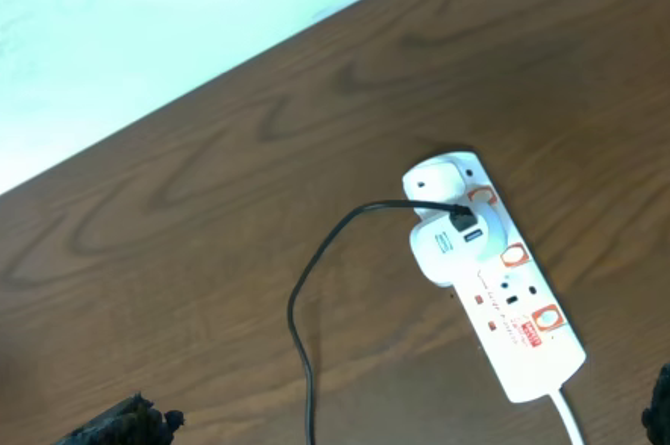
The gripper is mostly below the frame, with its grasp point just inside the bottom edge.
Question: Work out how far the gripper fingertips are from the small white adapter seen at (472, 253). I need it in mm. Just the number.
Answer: 278

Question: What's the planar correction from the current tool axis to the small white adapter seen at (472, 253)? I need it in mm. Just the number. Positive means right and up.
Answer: [62, -84]

